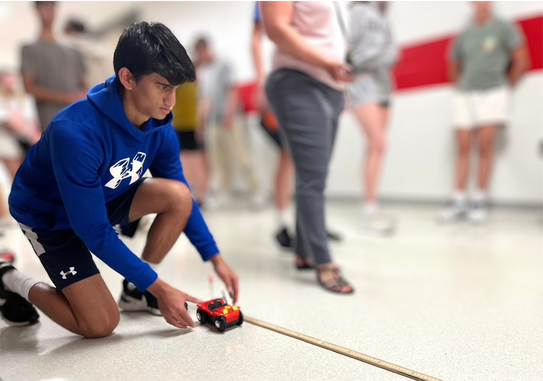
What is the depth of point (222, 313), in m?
1.27
